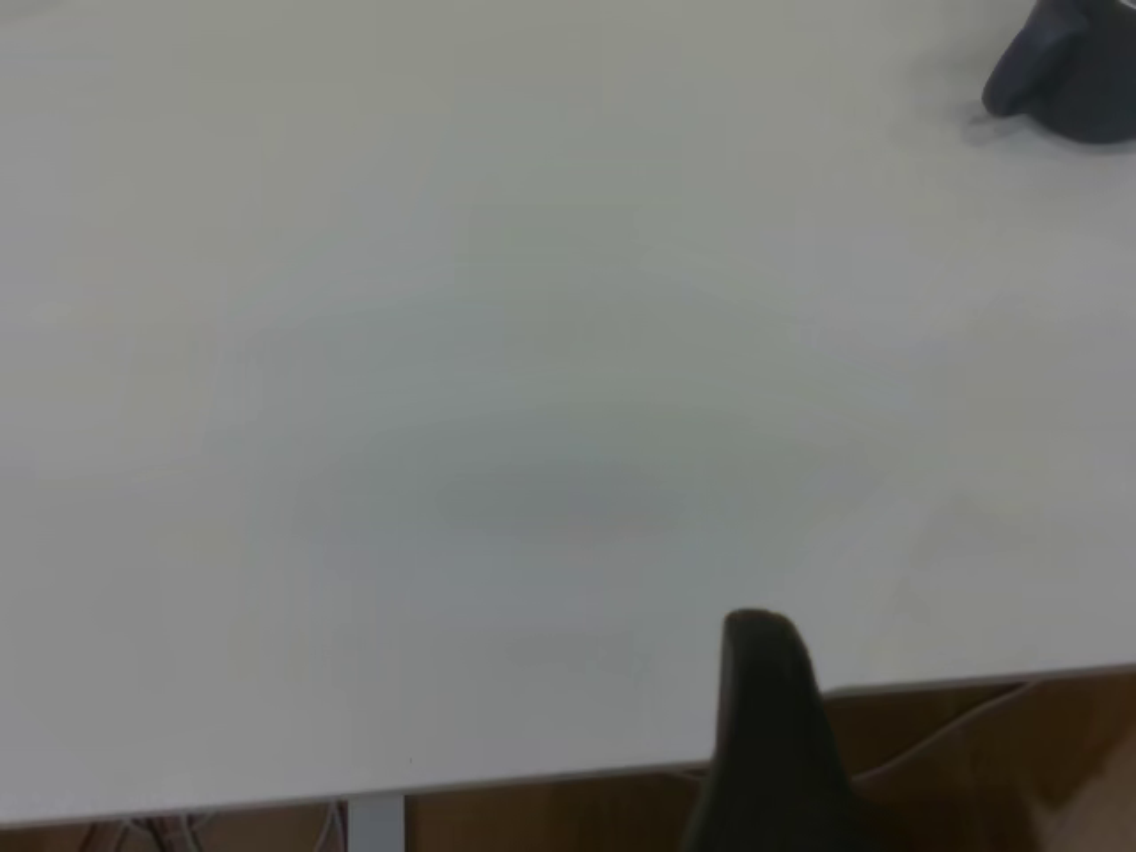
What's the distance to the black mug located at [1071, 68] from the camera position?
Roughly 549 millimeters.
